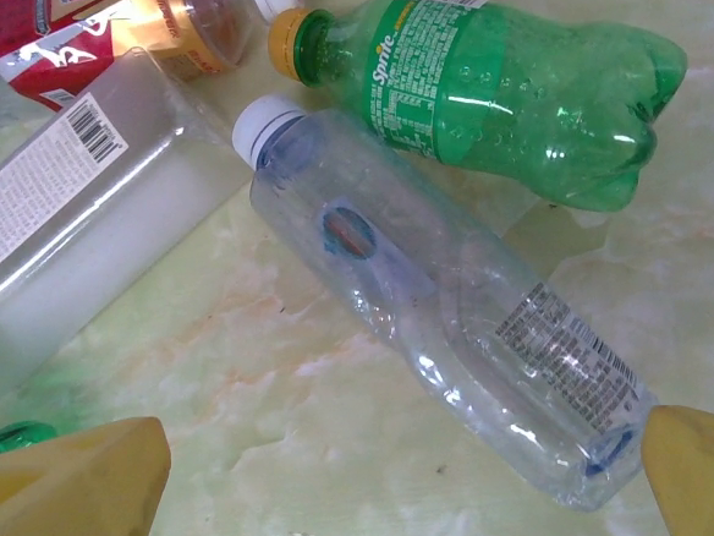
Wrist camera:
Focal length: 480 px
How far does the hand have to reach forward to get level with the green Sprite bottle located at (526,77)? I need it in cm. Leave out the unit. 9.1
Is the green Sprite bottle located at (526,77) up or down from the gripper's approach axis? up
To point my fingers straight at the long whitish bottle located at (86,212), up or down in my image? up
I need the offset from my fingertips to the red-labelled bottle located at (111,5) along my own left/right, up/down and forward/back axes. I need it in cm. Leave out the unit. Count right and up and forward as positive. -11.8, 8.2, 14.7
